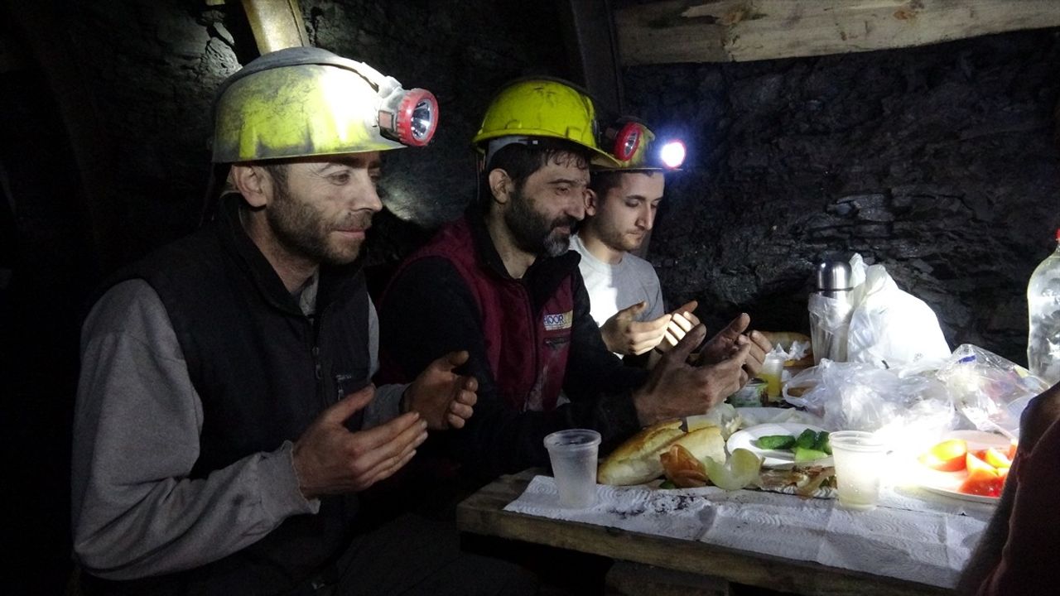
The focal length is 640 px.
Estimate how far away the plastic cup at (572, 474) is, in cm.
187.7
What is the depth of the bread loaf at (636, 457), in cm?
204.9
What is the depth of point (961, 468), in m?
1.903
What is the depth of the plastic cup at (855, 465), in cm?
173.8
